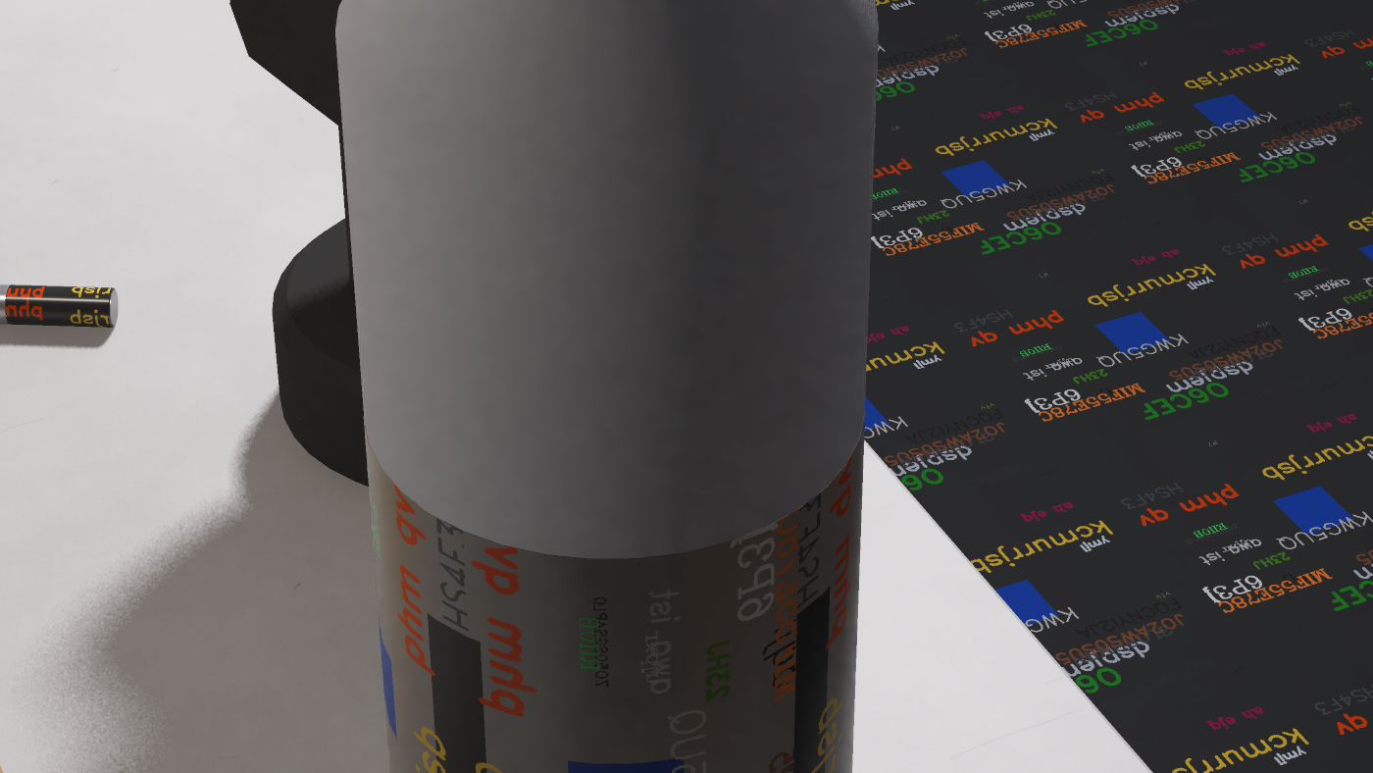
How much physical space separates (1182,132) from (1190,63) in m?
0.110

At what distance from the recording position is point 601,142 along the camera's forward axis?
1.647 feet

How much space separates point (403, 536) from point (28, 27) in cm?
47.5

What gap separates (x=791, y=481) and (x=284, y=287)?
0.983 ft

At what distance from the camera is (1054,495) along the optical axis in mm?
2254

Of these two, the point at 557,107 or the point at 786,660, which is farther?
the point at 786,660

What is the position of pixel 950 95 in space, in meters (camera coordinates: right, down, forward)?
(0.213, -0.235, 2.678)

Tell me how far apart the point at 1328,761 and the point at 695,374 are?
157.8 cm

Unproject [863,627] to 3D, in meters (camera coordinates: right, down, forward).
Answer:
(0.041, 0.056, 0.773)

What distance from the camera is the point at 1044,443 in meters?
2.301

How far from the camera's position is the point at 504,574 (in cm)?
55.5

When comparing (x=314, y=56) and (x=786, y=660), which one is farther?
(x=314, y=56)

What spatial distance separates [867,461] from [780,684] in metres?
0.250

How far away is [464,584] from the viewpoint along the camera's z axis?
1.841 ft

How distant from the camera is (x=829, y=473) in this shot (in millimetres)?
563

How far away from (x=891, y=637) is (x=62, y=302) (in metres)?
0.245

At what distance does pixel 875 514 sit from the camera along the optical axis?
80.7cm

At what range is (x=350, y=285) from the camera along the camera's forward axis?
2.687 feet

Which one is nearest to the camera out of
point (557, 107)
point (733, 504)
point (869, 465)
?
point (557, 107)

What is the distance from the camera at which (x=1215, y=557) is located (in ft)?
7.217

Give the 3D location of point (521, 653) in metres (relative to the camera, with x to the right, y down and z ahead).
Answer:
(-0.028, 0.045, 0.564)

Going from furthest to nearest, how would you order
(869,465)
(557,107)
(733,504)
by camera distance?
1. (869,465)
2. (733,504)
3. (557,107)
